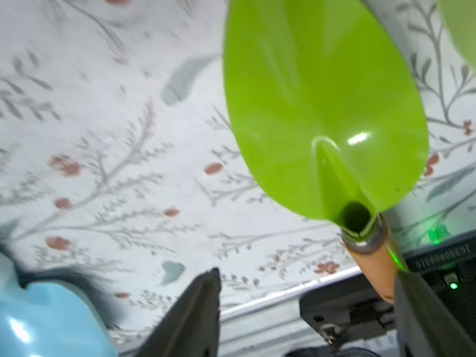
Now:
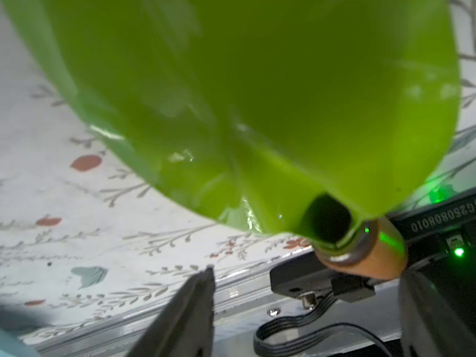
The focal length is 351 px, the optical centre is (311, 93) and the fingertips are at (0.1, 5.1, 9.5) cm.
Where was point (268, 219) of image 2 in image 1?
[320, 204]
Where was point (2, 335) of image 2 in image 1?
[98, 316]
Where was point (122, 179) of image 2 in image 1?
[227, 184]
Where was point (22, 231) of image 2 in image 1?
[153, 218]
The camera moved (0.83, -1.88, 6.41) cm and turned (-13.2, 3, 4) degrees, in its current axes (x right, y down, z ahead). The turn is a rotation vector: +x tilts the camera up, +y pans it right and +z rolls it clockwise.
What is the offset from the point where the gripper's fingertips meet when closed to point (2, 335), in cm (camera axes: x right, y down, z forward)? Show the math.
In image 1: (98, 316)
Lens distortion: small
Without the rotation = (98, 316) rotated by (13.2, -3, -4) degrees = (110, 233)
Shift in x = 110 - 2 = 108 px
Pixels from centre = 110 - 311 = -201 px
Depth = (focal length · move right - pixels from centre · move ahead) / shift = (351 · 0.83 - (-201) · 6.41) / 108 = (291.33 - (-1288.41)) / 108 = 1579.74 / 108 = 14.6 cm
Right of the camera ≈ -12.9 cm
Down from the camera ≈ 9.4 cm
From the fingertips = (right, down, depth) - fingertips = (-12.9, 9.4, 14.6) - (0.1, 5.1, 9.5) = (-13.0, 4.3, 5.1) cm
Between the fingers? no
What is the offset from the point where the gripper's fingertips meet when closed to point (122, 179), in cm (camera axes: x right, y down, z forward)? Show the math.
In image 1: (227, 184)
Lens distortion: small
Without the rotation = (227, 184) rotated by (13.2, -3, -4) degrees = (214, 108)
Shift in x = 214 - 122 = 92 px
Pixels from centre = 214 - 311 = -97 px
Depth = (focal length · move right - pixels from centre · move ahead) / shift = (351 · 0.83 - (-97) · 6.41) / 92 = (291.33 - (-621.77)) / 92 = 913.1 / 92 = 9.9 cm
Right of the camera = (x - centre x) · depth / focal length = (122 - 311) · 9.9 / 351 = -5.3 cm
Down from the camera = (y - centre y) · depth / focal length = (179 - 93) · 9.9 / 351 = 2.4 cm
From the fingertips = (right, down, depth) - fingertips = (-5.3, 2.4, 9.9) - (0.1, 5.1, 9.5) = (-5.4, -2.7, 0.4) cm
Between the fingers? no
